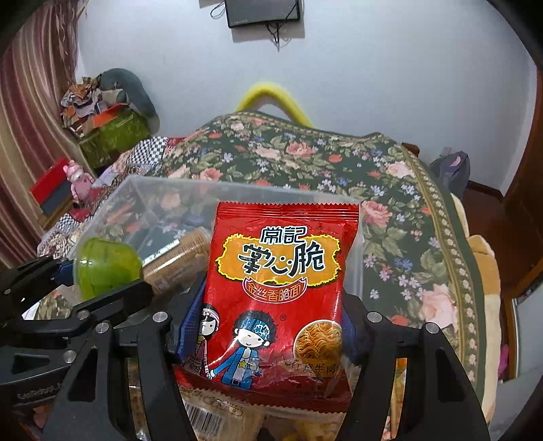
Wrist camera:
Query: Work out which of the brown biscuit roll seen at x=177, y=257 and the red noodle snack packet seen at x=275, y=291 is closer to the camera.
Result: Pretty sure it's the red noodle snack packet.
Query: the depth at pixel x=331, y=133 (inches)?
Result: It's about 19.7 inches away.
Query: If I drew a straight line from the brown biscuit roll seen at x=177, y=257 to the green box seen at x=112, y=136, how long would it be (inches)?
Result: roughly 58.5 inches
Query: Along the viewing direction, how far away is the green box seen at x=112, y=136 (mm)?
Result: Depth: 1058 millimetres.
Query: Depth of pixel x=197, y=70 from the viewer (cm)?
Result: Its depth is about 102.2 centimetres.
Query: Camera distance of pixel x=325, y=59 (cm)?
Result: The camera is 85.8 centimetres from pixel x=325, y=59.
